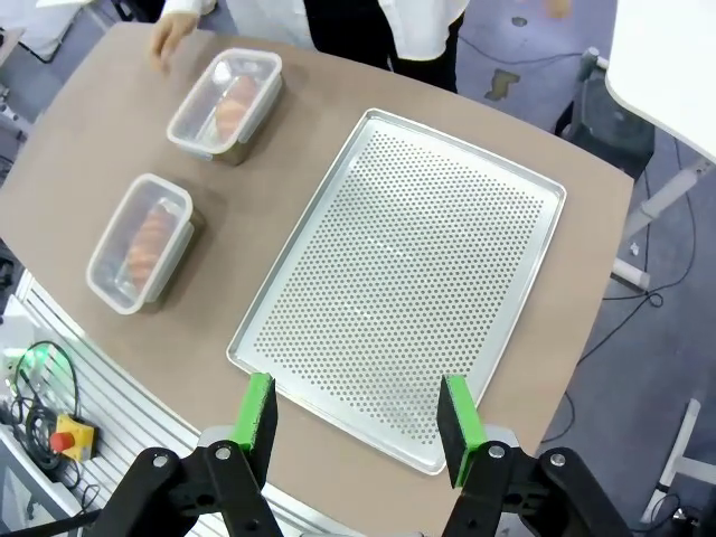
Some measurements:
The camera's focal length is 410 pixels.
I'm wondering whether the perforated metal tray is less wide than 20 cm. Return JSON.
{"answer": false}

